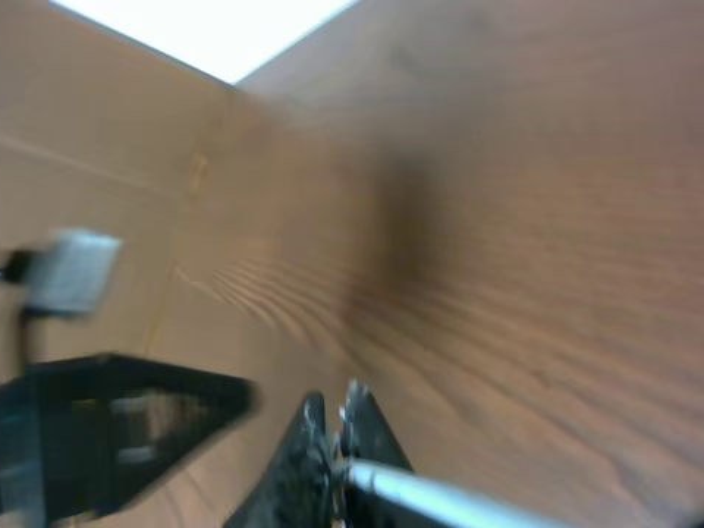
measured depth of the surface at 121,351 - 0.79 m
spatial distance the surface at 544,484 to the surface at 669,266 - 0.10 m
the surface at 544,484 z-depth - 0.21 m
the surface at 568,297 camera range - 0.22 m
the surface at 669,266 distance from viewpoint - 0.19 m
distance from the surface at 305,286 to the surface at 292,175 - 0.15 m
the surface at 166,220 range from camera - 0.82 m
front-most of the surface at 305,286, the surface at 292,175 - The surface at 305,286
